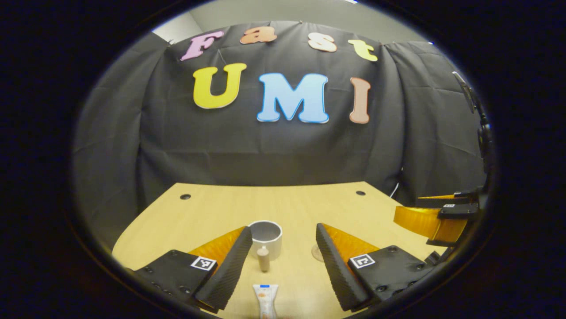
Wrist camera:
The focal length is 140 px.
Q1. Am I right that the desktop at 292,204 is closer to the camera than pixel 285,252, or not?
A1. nope

Q2. Quick one: depth of pixel 372,157, in cm? Roughly is fine.
A2. 66cm

Q3. I want to know how far pixel 171,230 is from the camera. Answer in cm. Roughly is fine.
A3. 30cm

Q4. What's the z-distance of pixel 365,235 from the camera, in cm? Roughly is fine.
A4. 37cm

Q5. Figure out whether pixel 342,223 or pixel 220,126 is nearer the camera.
A5. pixel 342,223

Q6. pixel 213,203 further than 70cm from cam
A6. nope

